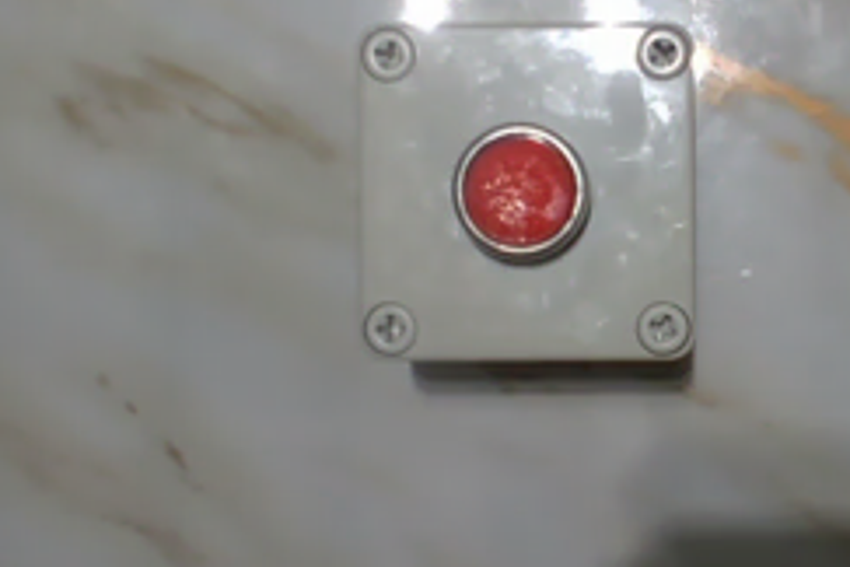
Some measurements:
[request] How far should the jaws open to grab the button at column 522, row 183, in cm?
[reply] approx. 2.8cm
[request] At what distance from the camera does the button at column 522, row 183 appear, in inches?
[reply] approx. 13.2in
